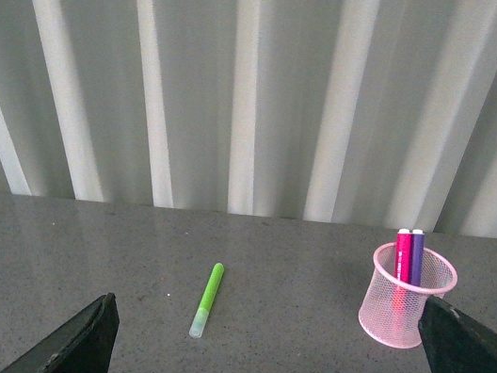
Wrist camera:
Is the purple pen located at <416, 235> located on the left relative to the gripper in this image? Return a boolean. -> false
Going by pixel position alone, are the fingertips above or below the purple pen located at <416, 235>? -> below
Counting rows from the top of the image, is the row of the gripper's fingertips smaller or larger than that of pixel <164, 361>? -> smaller
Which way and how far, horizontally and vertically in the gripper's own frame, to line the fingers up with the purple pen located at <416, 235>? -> 21.7 cm right, then 16.1 cm down
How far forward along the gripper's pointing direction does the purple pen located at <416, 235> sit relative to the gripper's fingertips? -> 31.2 cm
